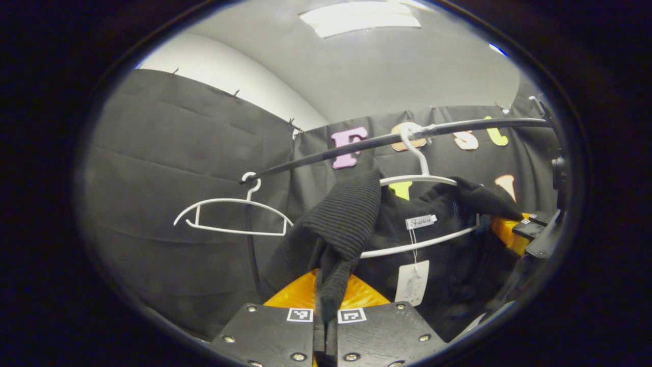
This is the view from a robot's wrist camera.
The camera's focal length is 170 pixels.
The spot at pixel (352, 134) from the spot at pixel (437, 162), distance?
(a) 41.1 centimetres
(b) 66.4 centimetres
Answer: (b)
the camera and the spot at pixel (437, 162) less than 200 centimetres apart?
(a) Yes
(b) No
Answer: (a)
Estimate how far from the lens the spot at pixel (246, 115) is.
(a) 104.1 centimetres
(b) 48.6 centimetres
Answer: (a)
